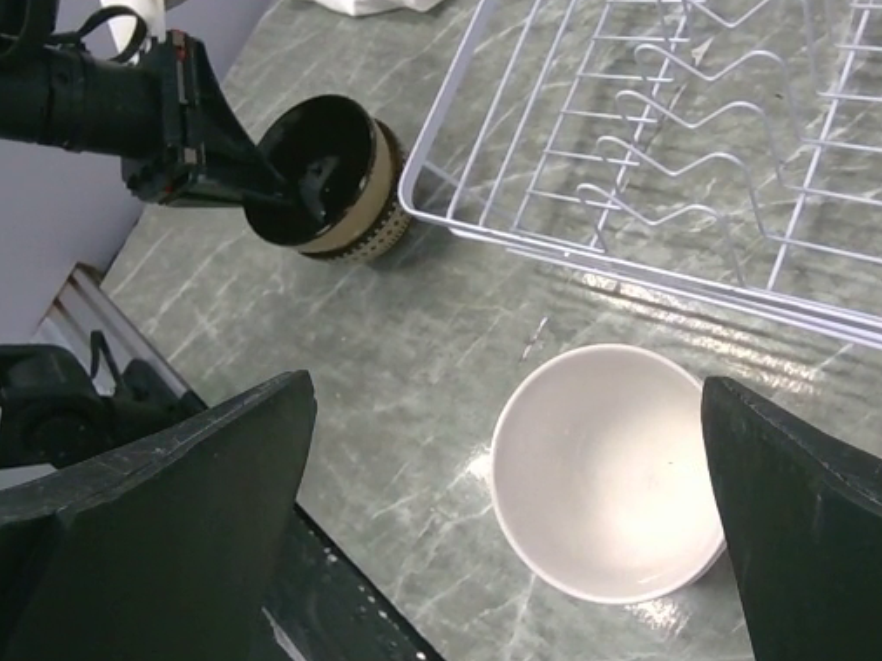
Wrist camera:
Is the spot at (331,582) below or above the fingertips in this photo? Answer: Below
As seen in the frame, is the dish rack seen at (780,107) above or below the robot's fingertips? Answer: Above
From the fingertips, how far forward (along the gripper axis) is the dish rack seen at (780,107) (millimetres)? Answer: 281 mm
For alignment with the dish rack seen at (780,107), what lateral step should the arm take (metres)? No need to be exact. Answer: Right 0.16 m
